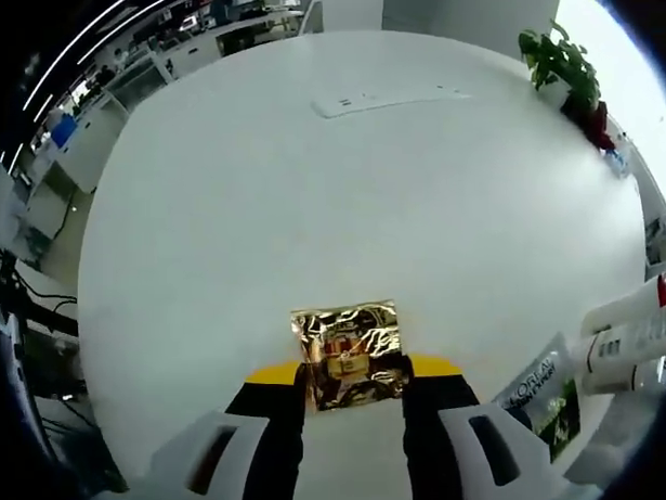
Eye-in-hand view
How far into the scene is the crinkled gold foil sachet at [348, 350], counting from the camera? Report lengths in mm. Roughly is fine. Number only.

115

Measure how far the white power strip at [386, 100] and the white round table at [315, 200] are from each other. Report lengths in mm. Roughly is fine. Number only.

208

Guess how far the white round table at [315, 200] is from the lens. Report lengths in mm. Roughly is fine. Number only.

201

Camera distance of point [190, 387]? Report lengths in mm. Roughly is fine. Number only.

135

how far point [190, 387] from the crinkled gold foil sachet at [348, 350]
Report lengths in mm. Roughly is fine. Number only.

140

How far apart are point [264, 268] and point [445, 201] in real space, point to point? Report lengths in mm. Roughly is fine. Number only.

172

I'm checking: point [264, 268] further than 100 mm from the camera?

yes

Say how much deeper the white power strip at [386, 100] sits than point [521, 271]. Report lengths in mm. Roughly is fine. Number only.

114

